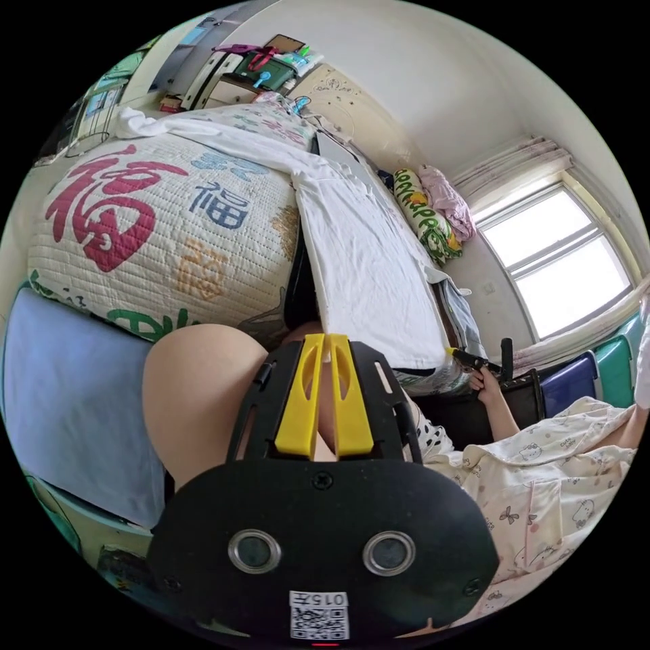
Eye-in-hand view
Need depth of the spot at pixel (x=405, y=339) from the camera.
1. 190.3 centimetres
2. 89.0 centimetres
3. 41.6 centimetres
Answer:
3.
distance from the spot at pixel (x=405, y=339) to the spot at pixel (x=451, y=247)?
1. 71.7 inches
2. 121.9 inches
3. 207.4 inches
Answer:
1.
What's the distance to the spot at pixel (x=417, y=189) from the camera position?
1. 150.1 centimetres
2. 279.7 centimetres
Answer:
1.
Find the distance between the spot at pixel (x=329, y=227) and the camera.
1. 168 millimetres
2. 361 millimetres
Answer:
2.
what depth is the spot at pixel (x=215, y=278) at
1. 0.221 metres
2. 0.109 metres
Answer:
1.
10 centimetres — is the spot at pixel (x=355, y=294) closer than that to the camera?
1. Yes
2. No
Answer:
2.
